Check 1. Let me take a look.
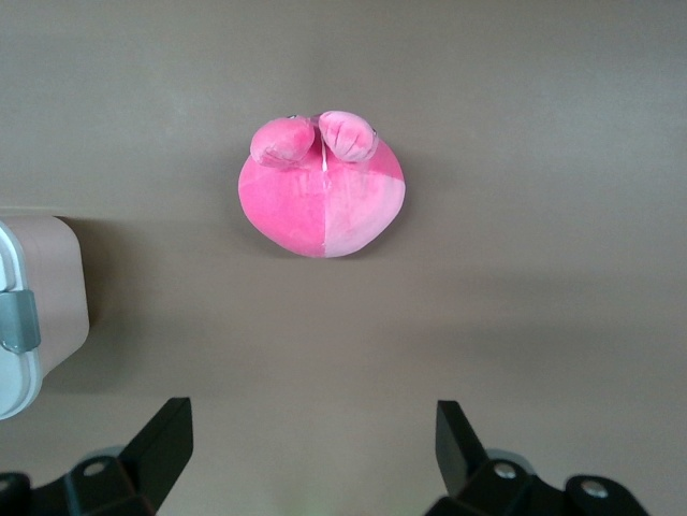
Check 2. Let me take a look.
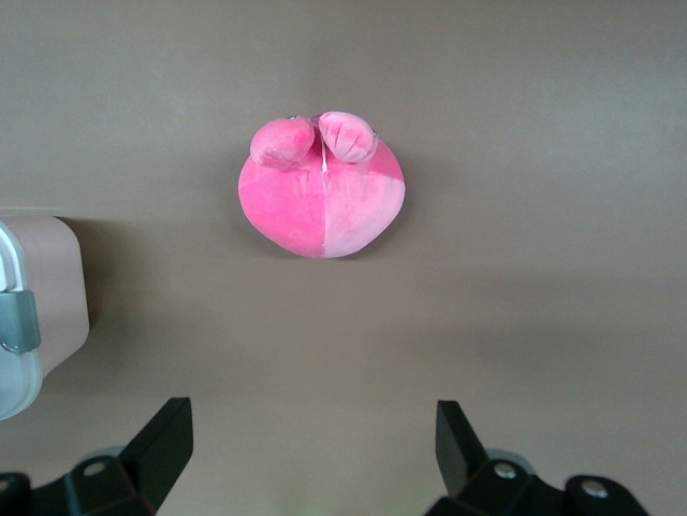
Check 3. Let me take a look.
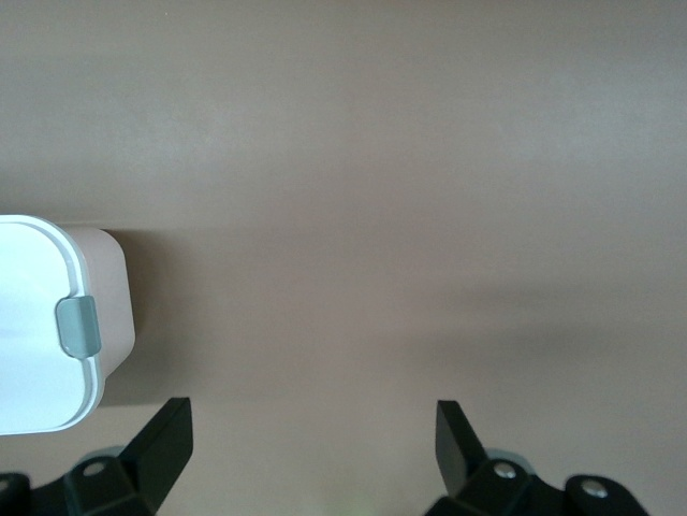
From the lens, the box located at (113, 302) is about 508 mm away.
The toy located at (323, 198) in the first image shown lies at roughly 407 mm from the camera.
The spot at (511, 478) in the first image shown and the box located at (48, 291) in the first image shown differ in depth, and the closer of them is the spot at (511, 478) in the first image shown.
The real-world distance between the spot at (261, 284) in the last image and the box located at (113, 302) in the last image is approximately 185 mm.
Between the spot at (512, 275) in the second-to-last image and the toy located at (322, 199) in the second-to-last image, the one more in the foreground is the toy located at (322, 199) in the second-to-last image.
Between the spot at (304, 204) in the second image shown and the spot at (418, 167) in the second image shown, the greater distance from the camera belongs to the spot at (418, 167) in the second image shown.
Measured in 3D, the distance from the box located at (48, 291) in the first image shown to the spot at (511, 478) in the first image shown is 532 mm.
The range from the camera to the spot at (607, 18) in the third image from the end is 495 mm.
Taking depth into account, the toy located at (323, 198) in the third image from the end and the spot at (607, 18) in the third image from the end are 417 mm apart.
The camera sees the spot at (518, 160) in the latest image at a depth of 560 mm.
